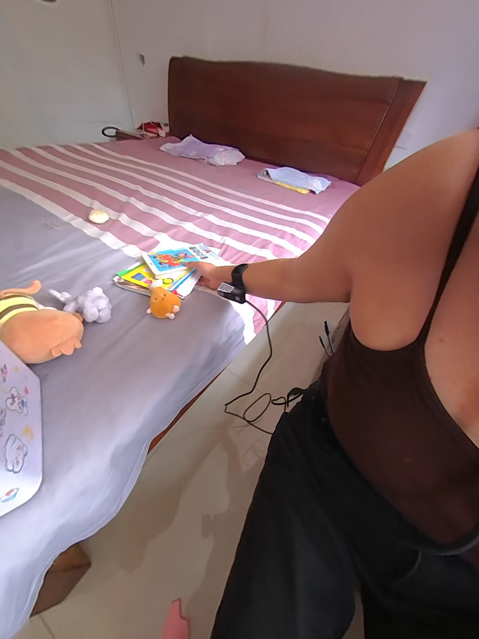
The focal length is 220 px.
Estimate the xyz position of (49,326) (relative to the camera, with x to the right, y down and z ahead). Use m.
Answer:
(-0.337, 0.012, 0.390)

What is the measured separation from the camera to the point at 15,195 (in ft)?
3.051

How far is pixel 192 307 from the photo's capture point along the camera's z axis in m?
0.560

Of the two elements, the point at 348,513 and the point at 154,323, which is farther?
the point at 154,323

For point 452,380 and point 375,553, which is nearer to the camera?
point 452,380

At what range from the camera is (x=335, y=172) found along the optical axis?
1650 mm

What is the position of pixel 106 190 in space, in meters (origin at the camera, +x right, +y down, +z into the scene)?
(-0.664, -0.640, 1.094)

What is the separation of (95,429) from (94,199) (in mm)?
1064

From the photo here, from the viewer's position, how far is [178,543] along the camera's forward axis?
0.973 meters

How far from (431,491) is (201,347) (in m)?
0.406

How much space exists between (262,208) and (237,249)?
523 millimetres

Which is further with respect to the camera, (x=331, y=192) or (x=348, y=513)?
(x=331, y=192)

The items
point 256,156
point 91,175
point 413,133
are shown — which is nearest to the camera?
point 91,175

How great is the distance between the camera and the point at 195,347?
19.29 inches

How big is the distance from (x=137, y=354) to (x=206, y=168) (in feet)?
5.570

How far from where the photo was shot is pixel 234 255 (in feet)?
2.577

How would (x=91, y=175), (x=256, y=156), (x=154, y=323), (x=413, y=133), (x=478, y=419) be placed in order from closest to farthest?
(x=478, y=419), (x=154, y=323), (x=91, y=175), (x=413, y=133), (x=256, y=156)

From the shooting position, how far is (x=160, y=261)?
2.211ft

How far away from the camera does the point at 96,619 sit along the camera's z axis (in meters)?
0.686

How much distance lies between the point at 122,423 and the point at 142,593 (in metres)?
0.943

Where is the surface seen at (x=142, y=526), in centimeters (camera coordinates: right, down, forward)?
(-31.5, 67.4, 71.7)

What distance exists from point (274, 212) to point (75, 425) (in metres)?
1.188

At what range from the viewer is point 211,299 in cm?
60.2
